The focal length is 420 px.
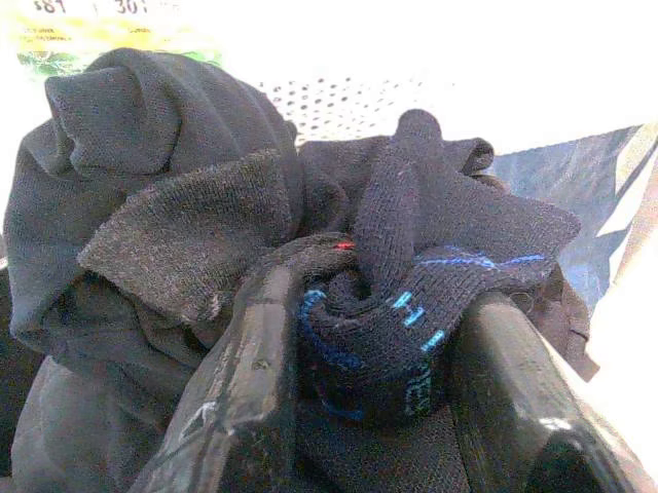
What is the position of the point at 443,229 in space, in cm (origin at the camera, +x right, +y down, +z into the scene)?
(2.7, -0.4, 10.1)

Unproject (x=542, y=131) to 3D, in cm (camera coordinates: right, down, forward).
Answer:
(15.2, -8.3, 29.9)

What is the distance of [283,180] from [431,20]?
13.2 centimetres

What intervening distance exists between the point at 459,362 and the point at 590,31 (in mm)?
258

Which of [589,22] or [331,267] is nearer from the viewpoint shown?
[331,267]

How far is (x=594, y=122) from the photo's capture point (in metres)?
0.326

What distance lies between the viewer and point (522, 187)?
0.334 metres

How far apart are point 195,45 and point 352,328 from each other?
15.5 centimetres

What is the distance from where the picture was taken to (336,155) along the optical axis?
0.155 m

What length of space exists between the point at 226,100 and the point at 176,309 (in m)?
0.063

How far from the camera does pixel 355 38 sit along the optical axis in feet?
0.638

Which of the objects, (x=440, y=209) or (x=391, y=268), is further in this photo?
(x=440, y=209)

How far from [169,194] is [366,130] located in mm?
159

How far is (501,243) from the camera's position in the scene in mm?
99

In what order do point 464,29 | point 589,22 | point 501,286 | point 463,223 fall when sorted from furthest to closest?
point 589,22
point 464,29
point 463,223
point 501,286

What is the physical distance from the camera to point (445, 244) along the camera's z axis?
3.81 inches

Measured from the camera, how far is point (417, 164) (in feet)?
0.356

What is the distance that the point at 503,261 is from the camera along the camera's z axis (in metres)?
0.094

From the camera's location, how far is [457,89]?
23.6 centimetres

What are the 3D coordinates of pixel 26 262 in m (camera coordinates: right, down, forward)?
(-0.088, 0.005, 0.119)

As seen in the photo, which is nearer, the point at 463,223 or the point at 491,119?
the point at 463,223

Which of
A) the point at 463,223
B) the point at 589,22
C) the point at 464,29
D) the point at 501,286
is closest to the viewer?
the point at 501,286

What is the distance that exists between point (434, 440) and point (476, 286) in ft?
0.110
